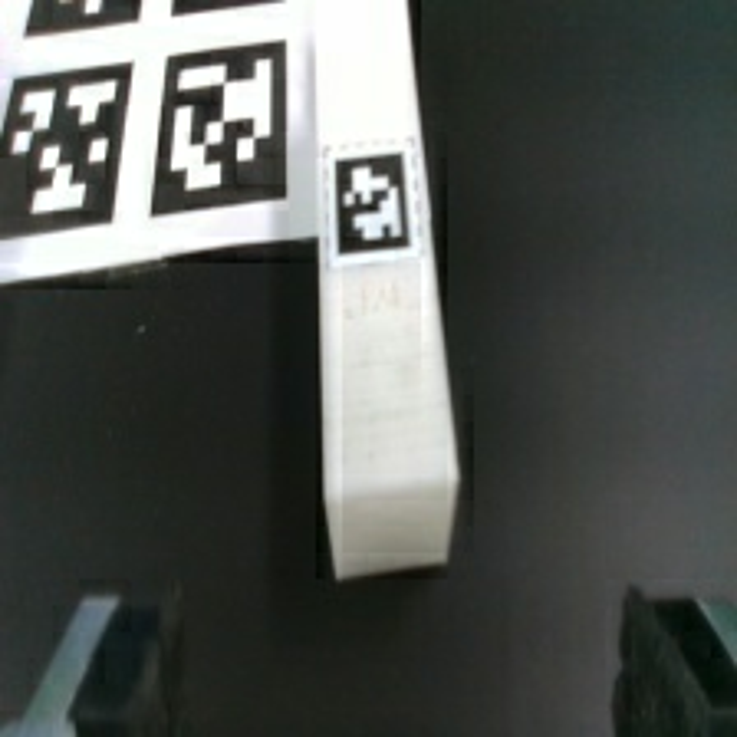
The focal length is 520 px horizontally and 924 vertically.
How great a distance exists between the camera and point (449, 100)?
199 mm

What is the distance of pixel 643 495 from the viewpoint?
147mm

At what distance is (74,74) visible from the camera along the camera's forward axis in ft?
0.686

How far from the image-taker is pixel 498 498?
148mm

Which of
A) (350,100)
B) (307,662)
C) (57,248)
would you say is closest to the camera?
(307,662)

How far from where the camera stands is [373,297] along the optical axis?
13.3 centimetres

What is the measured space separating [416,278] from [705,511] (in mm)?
89

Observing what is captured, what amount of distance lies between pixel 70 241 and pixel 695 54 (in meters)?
0.236

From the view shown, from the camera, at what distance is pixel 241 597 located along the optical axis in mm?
142

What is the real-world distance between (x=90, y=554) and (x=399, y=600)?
8.7 cm

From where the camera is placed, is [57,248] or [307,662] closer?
[307,662]

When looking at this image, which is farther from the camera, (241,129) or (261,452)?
(241,129)

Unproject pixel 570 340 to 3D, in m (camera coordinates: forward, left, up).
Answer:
(0.164, -0.062, 0.004)

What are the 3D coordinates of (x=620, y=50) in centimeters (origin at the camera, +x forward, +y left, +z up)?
(20.4, -9.6, 6.8)

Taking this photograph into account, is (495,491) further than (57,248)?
No

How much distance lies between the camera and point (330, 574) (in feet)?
0.469

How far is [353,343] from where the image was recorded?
12.9 centimetres

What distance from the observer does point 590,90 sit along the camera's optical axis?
0.197m

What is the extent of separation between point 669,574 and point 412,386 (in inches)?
3.04

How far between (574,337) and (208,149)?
0.134 m

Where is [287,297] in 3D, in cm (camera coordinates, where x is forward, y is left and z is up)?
(17.2, 2.9, 1.2)

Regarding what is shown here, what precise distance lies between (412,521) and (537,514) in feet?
0.142

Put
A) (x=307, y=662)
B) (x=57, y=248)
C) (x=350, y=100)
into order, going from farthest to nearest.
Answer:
(x=57, y=248), (x=350, y=100), (x=307, y=662)
